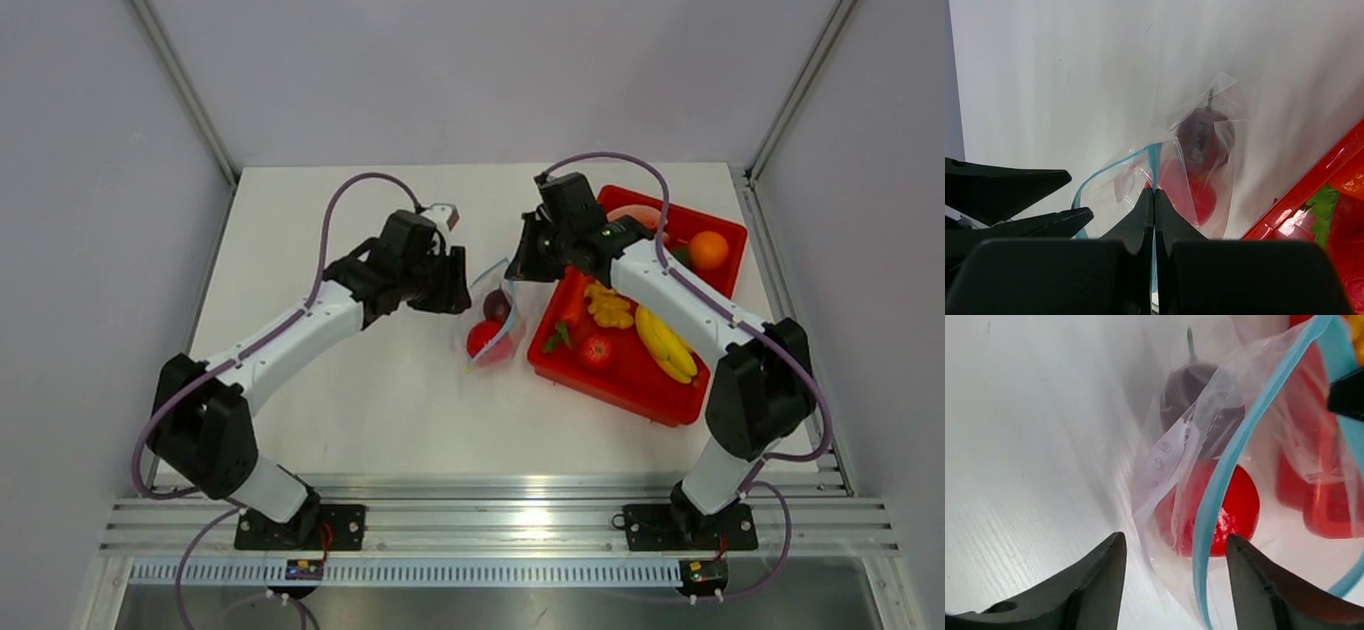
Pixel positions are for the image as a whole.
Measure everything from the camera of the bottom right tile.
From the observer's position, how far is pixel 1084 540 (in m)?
0.289

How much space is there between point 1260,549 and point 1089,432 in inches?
7.48

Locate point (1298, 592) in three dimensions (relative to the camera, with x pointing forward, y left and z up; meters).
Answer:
(0.082, -0.036, -0.030)

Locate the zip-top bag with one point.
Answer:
(1164,459)

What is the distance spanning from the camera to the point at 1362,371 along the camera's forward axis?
0.412 ft

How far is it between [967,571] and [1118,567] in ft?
0.643

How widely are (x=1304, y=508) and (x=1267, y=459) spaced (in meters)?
0.075

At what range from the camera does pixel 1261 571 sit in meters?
0.098

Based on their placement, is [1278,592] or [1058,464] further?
[1058,464]

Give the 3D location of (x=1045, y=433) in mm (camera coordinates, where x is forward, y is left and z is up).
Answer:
(280, 83, 29)

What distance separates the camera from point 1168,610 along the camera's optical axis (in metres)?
0.308

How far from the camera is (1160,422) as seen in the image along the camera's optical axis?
0.986 ft

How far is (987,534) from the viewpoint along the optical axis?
27.3 centimetres

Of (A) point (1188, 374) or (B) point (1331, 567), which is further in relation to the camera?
(B) point (1331, 567)

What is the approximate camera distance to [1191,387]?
0.999 ft

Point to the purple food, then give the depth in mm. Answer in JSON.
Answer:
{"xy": [1186, 387], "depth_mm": 304}

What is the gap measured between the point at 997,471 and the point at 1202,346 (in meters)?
0.194

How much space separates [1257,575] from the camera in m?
0.095

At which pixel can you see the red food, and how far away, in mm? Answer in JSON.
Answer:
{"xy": [1232, 504], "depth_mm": 235}

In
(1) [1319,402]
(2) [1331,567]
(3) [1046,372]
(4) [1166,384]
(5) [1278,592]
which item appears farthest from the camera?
(2) [1331,567]
